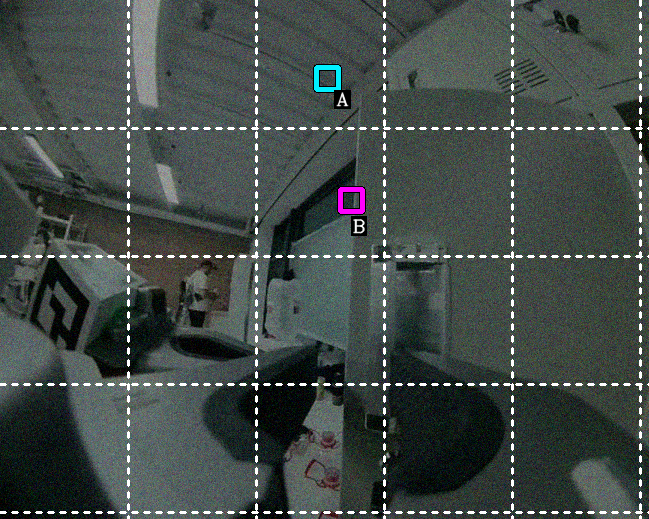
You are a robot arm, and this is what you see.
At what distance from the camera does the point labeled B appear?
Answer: Approx. 1.92m
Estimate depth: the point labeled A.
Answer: Approx. 1.27m
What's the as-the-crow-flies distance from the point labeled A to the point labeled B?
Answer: Approx. 1.16m
